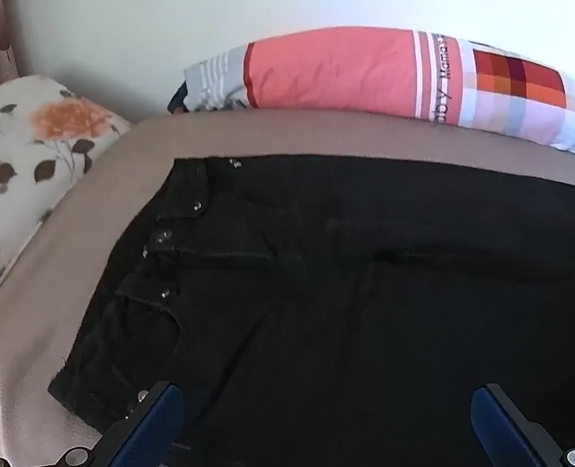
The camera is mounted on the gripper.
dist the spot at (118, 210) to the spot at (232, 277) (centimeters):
22.1
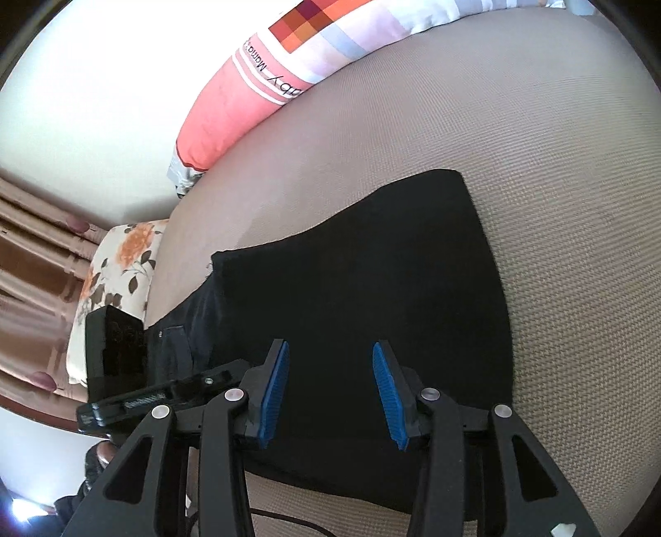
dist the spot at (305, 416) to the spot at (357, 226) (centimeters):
14.5
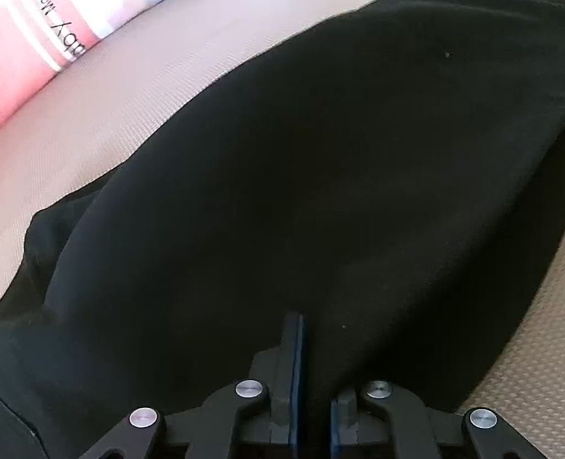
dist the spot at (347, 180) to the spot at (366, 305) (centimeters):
5.9
